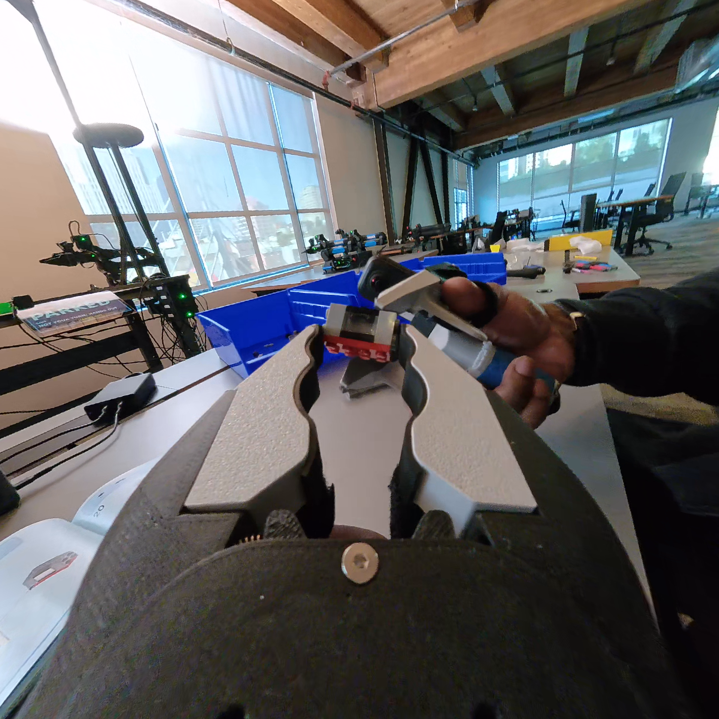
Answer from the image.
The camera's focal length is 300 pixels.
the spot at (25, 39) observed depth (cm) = 183
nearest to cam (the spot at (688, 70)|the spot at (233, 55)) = spot at (233, 55)
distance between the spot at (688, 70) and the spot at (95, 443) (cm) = 793
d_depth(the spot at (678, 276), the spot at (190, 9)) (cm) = 48
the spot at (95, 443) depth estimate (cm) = 39
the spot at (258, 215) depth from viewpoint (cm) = 350
